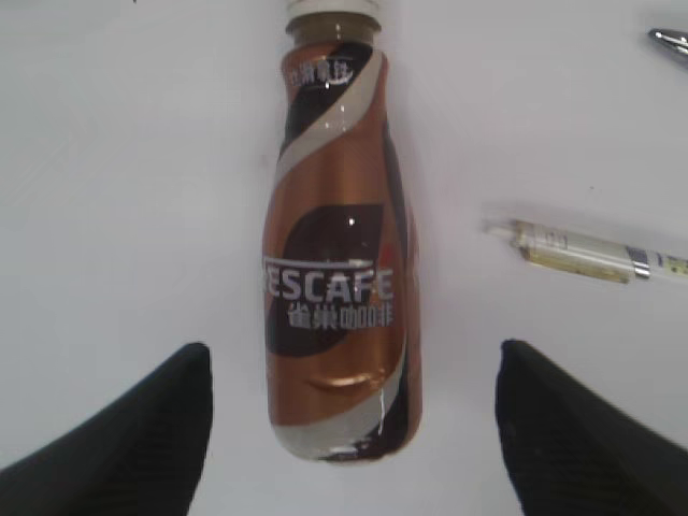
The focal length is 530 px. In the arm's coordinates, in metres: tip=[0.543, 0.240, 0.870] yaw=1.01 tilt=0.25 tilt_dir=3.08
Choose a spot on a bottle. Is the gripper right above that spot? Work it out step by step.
Bottle: pixel (340, 244)
Spot straight below the gripper: (372, 313)
Gap right in the image ≈ -0.012 m
Gap up in the image ≈ 0.022 m
Image right, in the arm's axes = (cos(yaw), sin(yaw)) = (cos(1.01), sin(1.01)) = (0.532, 0.847)
Image up, in the arm's axes = (-sin(yaw), cos(yaw)) = (-0.847, 0.532)
Move = gap right × image right + gap up × image up = -0.012 × (0.532, 0.847) + 0.022 × (-0.847, 0.532) = (-0.025, 0.002) m
Target = tip + move = (0.543, 0.240) + (-0.025, 0.002) = (0.518, 0.242) m
Length of the move = √((-0.025)² + 0.002²) = 0.025 m
Lined up (within 0.02 m)? 0.025 ≥ 0.02, so no
